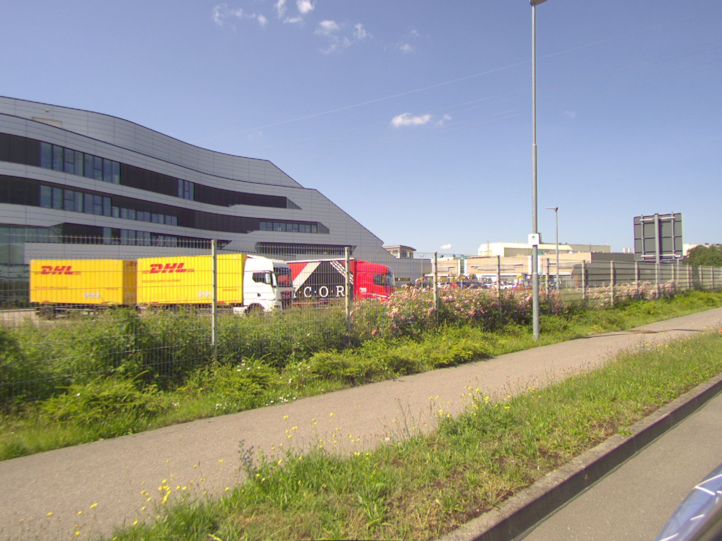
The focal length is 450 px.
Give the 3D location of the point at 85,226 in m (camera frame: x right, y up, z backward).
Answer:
(-31.81, 4.91, -50.79)

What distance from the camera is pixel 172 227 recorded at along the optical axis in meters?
63.2

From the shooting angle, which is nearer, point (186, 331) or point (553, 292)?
point (186, 331)

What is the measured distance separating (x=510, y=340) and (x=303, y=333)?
15.9 feet

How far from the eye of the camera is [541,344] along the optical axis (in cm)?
1012

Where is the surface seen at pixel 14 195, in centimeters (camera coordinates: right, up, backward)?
(-3502, 726, -4431)

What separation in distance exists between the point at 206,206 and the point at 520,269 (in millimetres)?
64709

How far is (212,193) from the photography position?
7100 centimetres

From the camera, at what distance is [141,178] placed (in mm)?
58241

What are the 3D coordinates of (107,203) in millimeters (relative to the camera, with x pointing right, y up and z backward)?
(-30837, 7857, -53494)

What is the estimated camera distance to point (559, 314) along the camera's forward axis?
13058 mm

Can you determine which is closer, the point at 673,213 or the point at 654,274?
the point at 654,274

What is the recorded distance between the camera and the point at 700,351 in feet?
23.2

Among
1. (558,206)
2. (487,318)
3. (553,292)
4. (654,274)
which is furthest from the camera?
(558,206)

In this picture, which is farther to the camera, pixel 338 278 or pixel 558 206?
pixel 558 206

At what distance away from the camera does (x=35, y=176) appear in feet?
150

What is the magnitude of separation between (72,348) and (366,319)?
4875 mm

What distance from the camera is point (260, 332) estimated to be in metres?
7.02

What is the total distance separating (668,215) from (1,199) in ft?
182

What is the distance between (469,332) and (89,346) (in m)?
7.12

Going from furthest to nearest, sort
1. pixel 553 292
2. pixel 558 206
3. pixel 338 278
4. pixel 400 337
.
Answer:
pixel 558 206, pixel 553 292, pixel 400 337, pixel 338 278

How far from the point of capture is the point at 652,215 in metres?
24.0

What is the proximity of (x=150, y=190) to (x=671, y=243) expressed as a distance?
190ft
